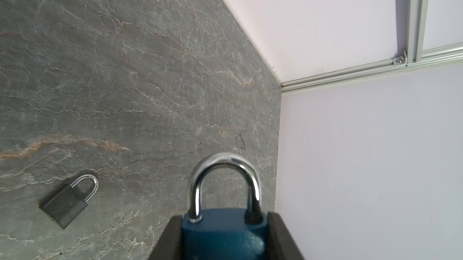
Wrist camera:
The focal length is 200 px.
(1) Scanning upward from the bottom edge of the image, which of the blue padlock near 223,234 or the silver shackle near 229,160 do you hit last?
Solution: The silver shackle.
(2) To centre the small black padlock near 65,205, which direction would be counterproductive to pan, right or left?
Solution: Right.
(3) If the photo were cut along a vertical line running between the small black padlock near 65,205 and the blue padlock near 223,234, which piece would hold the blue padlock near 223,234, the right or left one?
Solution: Right.
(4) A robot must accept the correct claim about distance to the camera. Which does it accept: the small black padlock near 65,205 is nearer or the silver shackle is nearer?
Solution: The silver shackle is nearer.
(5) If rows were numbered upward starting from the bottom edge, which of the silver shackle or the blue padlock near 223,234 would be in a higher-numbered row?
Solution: The silver shackle.
